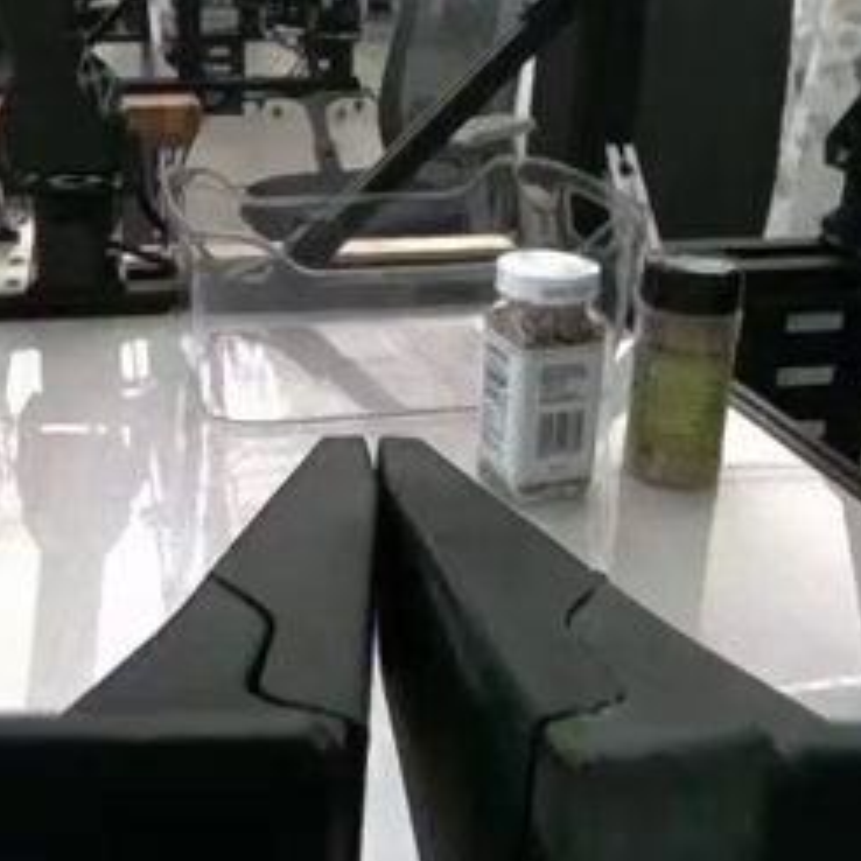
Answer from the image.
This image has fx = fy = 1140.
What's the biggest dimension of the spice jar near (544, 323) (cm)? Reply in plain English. The true length of the spice jar near (544, 323), not its pixel size, is 11.5 cm.
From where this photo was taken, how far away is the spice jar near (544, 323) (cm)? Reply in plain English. The spice jar near (544, 323) sits 50.5 cm from the camera.
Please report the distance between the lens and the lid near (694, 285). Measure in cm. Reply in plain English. The estimated depth of the lid near (694, 285) from the camera is 51.8 cm.
